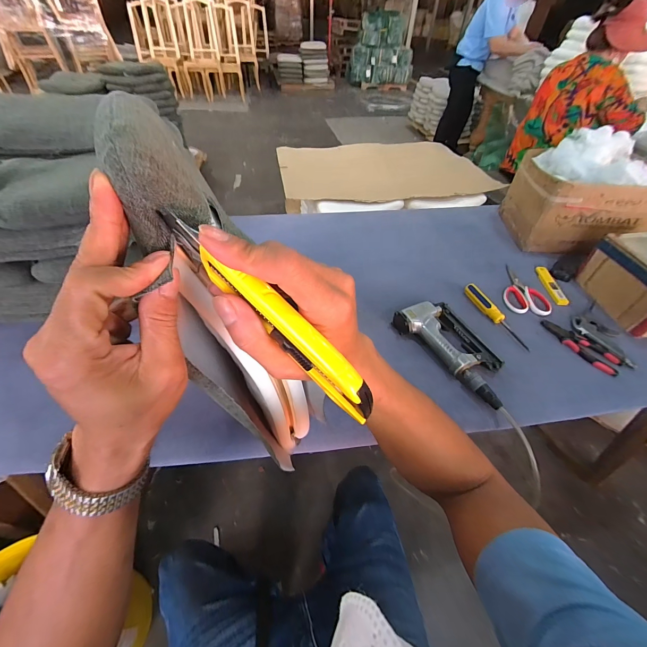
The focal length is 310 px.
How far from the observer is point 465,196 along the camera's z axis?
1.67 meters

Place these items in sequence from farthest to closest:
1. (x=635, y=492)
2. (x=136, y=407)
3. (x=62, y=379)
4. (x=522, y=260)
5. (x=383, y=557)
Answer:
1. (x=635, y=492)
2. (x=522, y=260)
3. (x=383, y=557)
4. (x=136, y=407)
5. (x=62, y=379)

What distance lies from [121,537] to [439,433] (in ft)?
0.90

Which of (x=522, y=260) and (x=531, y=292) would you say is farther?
(x=522, y=260)

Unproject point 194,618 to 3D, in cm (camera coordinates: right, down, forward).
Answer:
(-21.4, 48.9, 51.0)

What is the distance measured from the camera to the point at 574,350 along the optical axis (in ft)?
2.07

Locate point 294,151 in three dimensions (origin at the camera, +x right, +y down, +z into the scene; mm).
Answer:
(-197, -1176, 2098)

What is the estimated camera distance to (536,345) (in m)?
0.63

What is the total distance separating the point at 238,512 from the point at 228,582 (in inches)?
22.50

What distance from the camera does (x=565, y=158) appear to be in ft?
2.70

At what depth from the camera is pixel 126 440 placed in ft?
0.61

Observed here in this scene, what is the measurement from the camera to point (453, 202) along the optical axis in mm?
1645

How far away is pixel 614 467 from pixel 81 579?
5.024 ft

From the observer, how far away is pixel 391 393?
265 millimetres

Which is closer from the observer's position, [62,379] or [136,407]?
[62,379]

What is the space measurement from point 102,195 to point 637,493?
1.64 m

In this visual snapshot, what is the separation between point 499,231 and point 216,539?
134.7cm

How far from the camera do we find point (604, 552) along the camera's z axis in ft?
3.20

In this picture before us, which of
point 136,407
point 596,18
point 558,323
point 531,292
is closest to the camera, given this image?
point 136,407

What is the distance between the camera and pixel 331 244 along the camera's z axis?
3.011 feet

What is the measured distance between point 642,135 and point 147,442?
297.2 cm

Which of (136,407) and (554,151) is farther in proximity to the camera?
(554,151)

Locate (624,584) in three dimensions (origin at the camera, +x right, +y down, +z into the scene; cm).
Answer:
(91.3, 78.9, 93.2)
